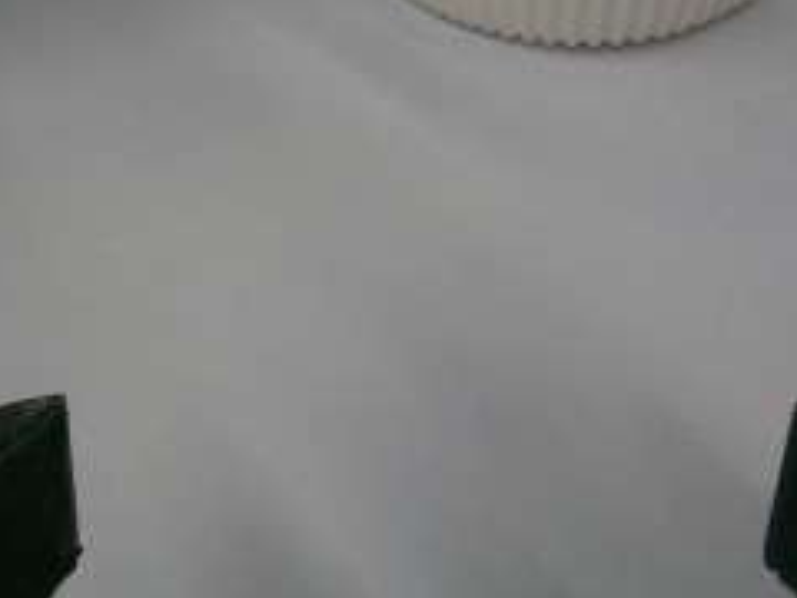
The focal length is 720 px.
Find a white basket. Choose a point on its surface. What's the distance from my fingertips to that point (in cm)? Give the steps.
Where the fingertips would meet: at (404, 407), depth ≈ 11.2 cm
White basket: at (576, 4), depth ≈ 21.9 cm
Ahead = object depth − fingertip depth = 21.9 − 11.2 = 10.7 cm
Right of the fingertips ≈ 6.1 cm
Down from the fingertips ≈ -11.6 cm
Distance = √(ahead² + right² + down²) = √(10.7² + 6.1² + (-11.6)²) = 16.9 cm
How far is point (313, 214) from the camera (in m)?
0.20
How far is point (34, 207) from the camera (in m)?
0.22
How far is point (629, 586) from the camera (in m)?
0.13
